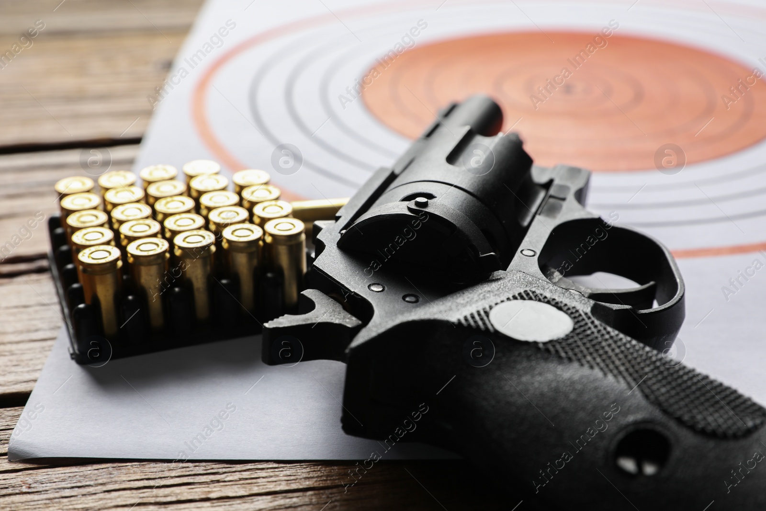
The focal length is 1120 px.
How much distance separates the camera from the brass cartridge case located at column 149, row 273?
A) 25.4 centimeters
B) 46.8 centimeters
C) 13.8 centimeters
A) 25.4 centimeters
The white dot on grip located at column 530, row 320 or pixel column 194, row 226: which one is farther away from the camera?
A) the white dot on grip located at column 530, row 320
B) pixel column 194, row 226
B) pixel column 194, row 226
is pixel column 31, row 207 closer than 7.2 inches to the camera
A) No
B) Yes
A) No
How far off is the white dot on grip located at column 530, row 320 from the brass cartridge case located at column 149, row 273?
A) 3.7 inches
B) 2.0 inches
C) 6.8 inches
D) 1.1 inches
A) 3.7 inches
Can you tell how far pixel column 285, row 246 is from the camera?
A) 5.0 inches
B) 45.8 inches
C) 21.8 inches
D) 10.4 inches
D) 10.4 inches
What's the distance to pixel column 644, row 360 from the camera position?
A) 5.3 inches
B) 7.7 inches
B) 7.7 inches
